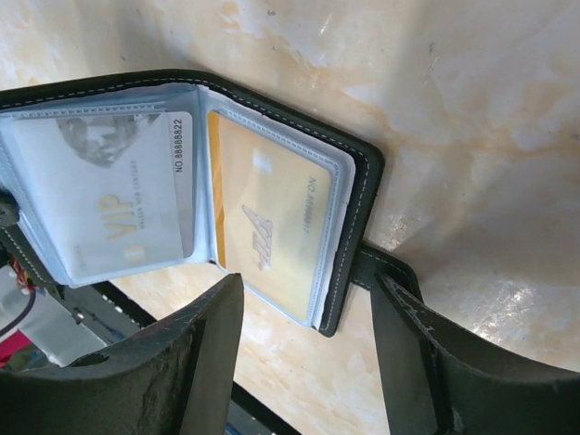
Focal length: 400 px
- Looking at this image, would you say the yellow-orange card at column 272, row 185 sits within 2 cm of the gripper's fingertips in a direct line? Yes or no?
= no
- Say left or right: where is the gripper relative to the card holder at column 342, row 159 in the picture?
= left
